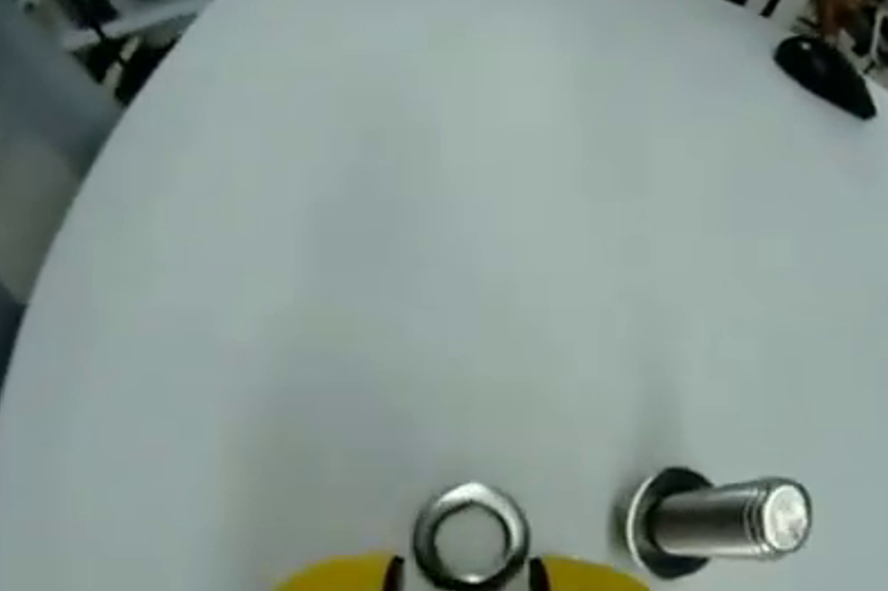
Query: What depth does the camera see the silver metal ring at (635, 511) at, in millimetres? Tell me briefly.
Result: It's 129 millimeters away.
